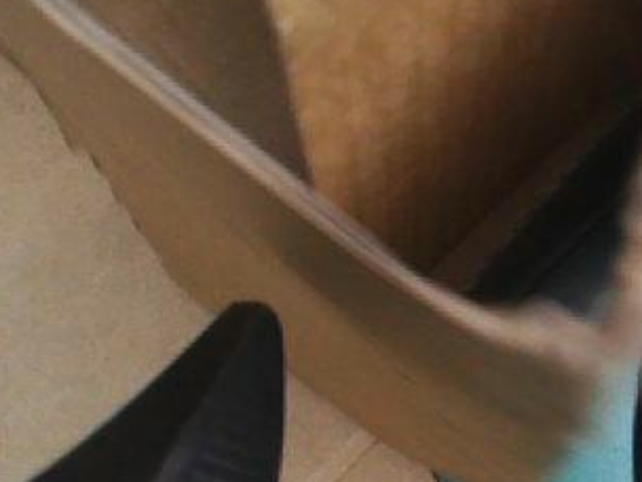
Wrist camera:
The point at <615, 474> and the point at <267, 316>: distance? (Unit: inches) 5.7 inches
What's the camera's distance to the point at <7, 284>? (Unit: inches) 10.6 inches
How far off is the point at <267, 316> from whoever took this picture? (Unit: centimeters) 11.7 centimeters
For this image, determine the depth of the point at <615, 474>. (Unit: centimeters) 23.5 centimeters
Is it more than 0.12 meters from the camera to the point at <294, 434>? yes
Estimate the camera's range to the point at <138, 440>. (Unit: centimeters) 9.2 centimeters
